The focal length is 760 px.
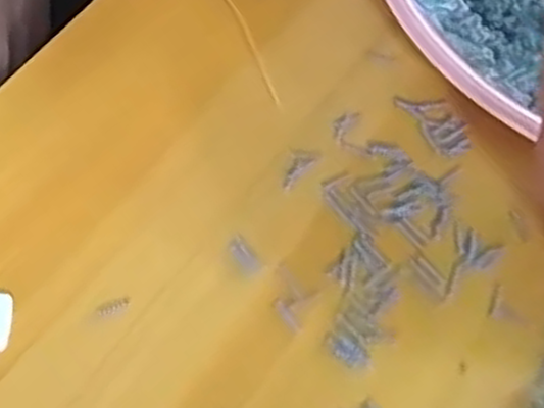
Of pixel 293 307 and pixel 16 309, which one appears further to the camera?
pixel 293 307

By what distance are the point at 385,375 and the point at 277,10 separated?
0.457 feet

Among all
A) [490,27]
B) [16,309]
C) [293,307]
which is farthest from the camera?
[490,27]

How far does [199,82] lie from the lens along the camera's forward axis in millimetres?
285

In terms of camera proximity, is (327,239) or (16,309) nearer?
(16,309)

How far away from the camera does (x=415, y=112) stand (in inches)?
11.96

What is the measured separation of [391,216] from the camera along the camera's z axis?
0.286m

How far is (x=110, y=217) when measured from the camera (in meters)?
0.256

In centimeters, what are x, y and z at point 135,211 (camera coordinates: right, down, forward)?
(-4.6, 0.3, 25.8)

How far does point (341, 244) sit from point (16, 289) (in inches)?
4.37

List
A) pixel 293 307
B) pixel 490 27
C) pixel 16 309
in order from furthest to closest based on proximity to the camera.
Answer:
pixel 490 27, pixel 293 307, pixel 16 309

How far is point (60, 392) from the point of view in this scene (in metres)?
0.236

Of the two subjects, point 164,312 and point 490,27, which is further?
point 490,27

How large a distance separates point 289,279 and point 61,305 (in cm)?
7.6

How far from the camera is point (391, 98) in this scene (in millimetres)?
304

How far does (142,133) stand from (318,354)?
94mm

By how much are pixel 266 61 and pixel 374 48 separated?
43mm

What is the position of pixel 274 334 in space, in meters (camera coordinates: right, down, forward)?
(-0.001, 0.041, 0.260)

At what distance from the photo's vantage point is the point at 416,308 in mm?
278

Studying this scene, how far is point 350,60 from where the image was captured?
1.006ft

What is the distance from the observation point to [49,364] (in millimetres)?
237

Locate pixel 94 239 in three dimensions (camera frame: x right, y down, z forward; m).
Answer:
(-0.059, 0.012, 0.252)

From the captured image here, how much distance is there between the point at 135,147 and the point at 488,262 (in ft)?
0.410
